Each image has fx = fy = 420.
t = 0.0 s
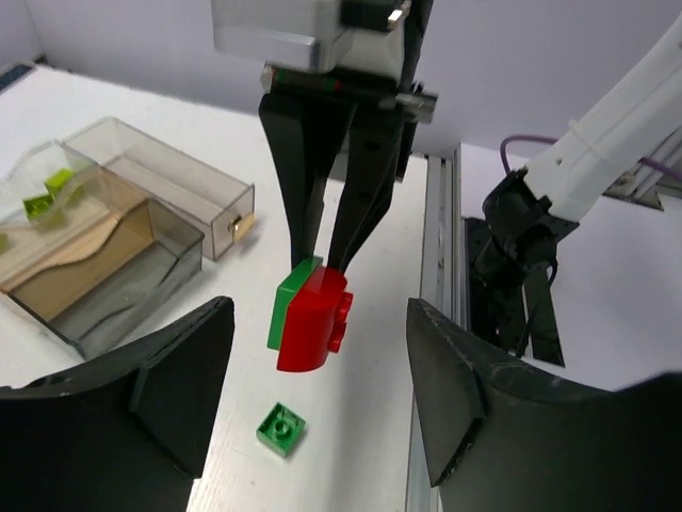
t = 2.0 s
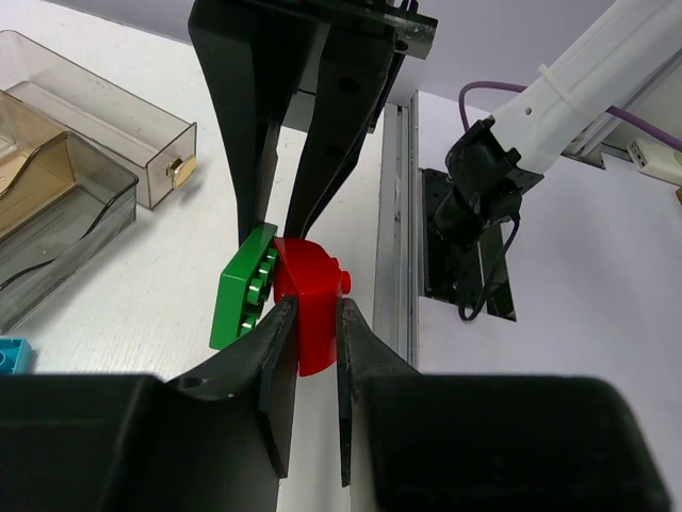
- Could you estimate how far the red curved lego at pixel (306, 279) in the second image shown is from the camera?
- approximately 14.5 cm
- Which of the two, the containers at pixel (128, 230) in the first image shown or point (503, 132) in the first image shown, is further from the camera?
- point (503, 132) in the first image shown
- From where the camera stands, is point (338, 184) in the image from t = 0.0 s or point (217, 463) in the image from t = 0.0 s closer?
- point (217, 463) in the image from t = 0.0 s
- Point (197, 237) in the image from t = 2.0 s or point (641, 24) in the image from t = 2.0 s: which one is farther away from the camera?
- point (197, 237) in the image from t = 2.0 s
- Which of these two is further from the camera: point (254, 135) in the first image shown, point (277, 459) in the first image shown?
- point (254, 135) in the first image shown
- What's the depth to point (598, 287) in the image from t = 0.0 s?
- approximately 56.2 cm
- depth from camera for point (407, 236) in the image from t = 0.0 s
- approximately 57.0 cm
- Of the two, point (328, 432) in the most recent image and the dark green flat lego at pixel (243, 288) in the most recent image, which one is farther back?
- point (328, 432) in the most recent image
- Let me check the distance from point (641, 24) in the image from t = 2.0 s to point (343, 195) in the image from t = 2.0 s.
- approximately 31.7 cm
